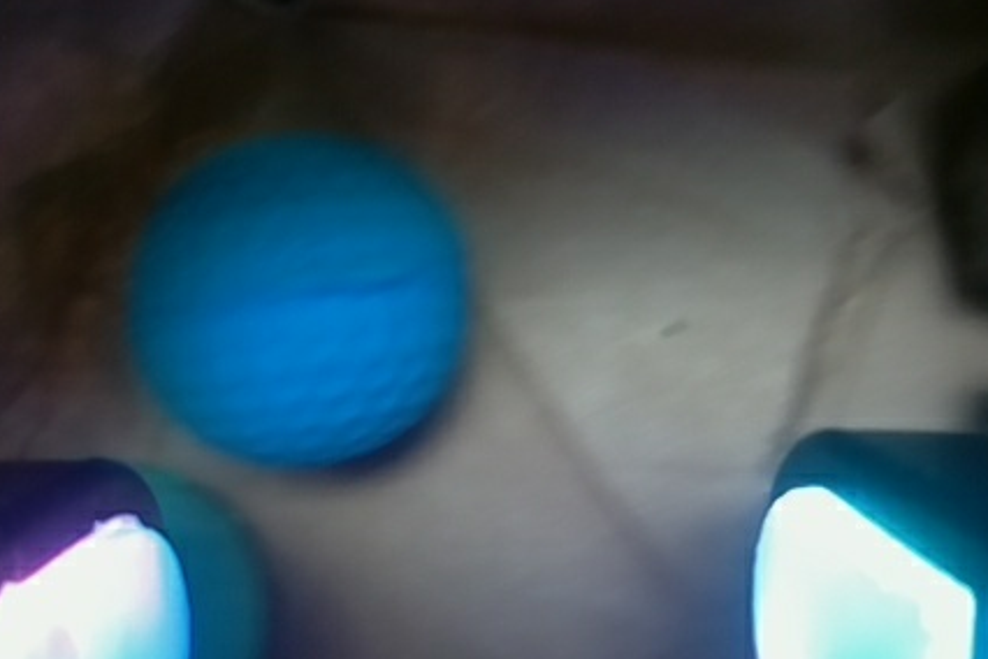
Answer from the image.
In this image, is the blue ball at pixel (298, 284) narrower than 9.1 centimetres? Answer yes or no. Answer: yes
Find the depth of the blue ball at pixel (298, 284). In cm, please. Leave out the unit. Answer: 8.5
